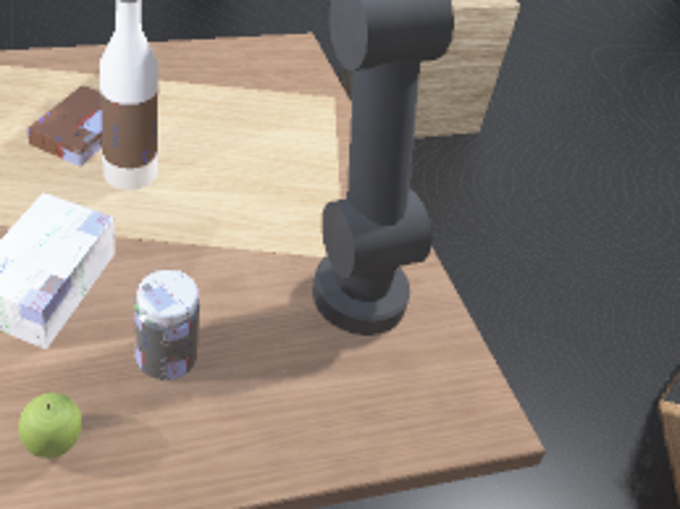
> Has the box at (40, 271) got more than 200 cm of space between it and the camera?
No.
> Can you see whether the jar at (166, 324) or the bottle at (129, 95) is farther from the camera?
The bottle is deeper.
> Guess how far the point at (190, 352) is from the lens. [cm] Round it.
Its depth is about 87 cm.
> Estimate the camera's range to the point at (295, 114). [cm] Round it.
Roughly 126 cm from the viewpoint.
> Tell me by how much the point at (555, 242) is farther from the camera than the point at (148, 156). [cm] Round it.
The point at (555, 242) sits 117 cm further back.
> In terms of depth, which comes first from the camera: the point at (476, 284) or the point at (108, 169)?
The closer one is the point at (108, 169).
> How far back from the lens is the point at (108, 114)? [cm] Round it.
It's roughly 99 cm from the lens.
